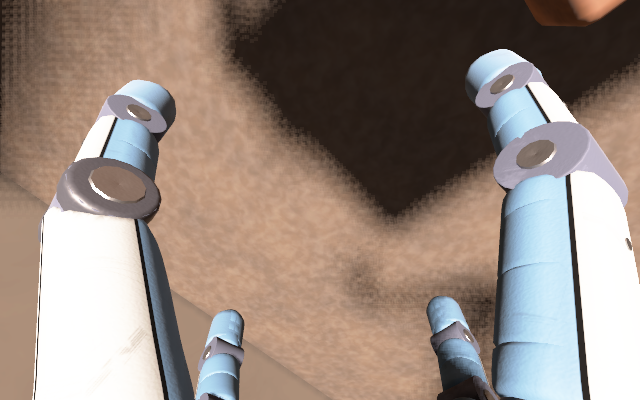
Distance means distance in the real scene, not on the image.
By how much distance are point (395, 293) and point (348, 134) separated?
78.9 cm

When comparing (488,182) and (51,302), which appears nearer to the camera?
(51,302)

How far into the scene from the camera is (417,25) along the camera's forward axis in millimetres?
817

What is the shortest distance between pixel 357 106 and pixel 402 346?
1.274 metres

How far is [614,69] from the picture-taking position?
807 mm

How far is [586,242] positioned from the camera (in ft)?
0.147

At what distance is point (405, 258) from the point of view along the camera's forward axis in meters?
1.247

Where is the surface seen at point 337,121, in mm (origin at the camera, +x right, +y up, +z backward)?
(59, 263, -986)

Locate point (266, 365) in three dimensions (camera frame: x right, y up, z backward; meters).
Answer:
(-0.315, -0.974, -1.731)

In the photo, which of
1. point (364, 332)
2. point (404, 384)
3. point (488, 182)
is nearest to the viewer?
point (488, 182)

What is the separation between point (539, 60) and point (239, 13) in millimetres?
863

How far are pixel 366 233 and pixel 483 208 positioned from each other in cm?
44.1

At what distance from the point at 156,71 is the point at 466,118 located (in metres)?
1.024

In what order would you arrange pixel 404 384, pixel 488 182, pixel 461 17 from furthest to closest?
pixel 404 384 → pixel 488 182 → pixel 461 17

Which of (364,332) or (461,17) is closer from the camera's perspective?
(461,17)

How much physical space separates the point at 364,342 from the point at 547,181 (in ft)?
5.649

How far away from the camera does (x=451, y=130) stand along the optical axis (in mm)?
950

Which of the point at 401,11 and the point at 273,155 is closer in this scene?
the point at 401,11

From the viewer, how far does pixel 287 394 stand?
1.725 meters

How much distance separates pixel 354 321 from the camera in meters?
1.504

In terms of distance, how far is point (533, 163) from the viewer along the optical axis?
0.059 meters

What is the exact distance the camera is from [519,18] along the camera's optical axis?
77.8 cm

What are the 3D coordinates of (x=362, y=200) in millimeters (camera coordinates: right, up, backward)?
(163, -2, -1130)
